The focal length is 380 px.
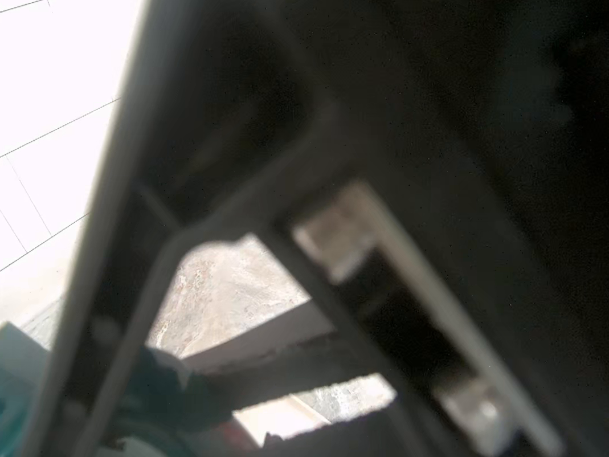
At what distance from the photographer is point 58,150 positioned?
469 millimetres

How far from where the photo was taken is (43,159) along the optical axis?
45.6cm

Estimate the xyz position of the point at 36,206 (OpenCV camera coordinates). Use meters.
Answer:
(-0.363, -0.027, 0.462)

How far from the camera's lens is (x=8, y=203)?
1.422ft

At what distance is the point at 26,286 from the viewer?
478 millimetres

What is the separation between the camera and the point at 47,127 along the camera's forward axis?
17.71 inches

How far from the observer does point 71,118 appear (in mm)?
473

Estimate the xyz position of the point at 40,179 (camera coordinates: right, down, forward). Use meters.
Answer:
(-0.353, -0.061, 0.459)

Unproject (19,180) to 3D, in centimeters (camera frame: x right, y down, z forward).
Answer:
(-36.7, -5.8, 43.7)

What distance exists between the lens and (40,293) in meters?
0.496

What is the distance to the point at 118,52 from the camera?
0.504 metres

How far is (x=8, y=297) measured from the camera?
0.460 meters
